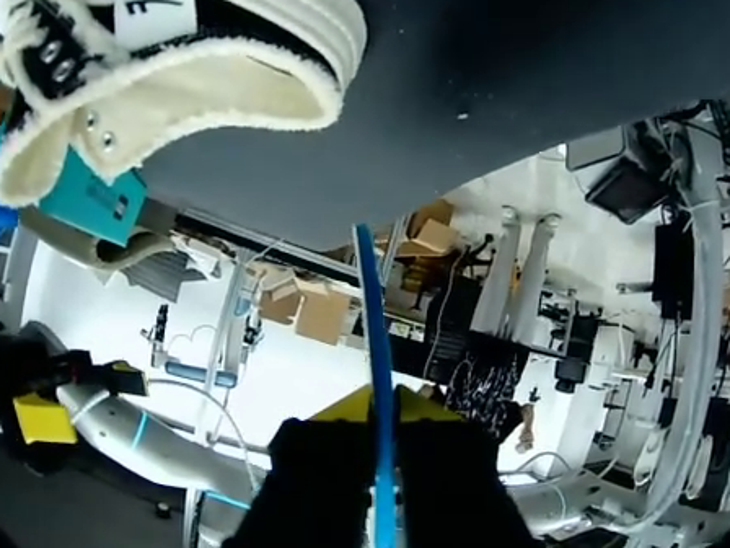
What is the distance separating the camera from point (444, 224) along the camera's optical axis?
2079 mm

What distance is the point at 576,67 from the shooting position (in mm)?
114

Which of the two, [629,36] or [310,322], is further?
[310,322]

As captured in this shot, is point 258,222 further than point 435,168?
Yes

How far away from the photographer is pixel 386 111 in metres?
0.204

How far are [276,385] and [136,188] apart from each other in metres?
2.932

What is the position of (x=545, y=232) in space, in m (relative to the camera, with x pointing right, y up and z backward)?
(1.048, 0.233, -1.788)

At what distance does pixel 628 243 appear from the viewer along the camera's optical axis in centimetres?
170.6

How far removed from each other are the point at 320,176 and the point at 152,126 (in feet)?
0.696

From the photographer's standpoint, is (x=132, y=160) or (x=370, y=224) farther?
(x=370, y=224)

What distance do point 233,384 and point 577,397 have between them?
13.360 ft

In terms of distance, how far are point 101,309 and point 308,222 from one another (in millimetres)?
3530

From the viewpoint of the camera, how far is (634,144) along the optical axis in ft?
2.166

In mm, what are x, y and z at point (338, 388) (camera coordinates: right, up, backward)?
(-279, -1174, -3353)

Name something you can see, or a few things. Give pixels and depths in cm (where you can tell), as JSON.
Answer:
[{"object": "insole", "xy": [373, 312]}, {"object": "shoe", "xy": [163, 53], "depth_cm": 9.0}]

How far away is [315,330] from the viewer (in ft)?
6.114

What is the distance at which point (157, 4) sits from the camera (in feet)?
0.269

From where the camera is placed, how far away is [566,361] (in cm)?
315.2
